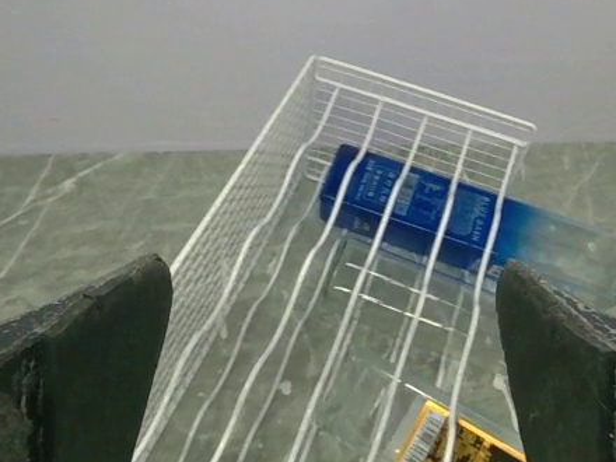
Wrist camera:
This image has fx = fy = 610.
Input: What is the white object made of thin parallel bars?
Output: A wire rack or basket
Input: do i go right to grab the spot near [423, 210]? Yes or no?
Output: Yes
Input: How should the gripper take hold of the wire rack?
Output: Grip it gently by a wire
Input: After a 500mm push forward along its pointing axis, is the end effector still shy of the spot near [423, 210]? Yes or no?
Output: No
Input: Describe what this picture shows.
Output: Two dark gripper fingers are in front of a white wire rack, with a blue and clear package and a partly visible clear package with an orange label on a grey-green marbled surface.
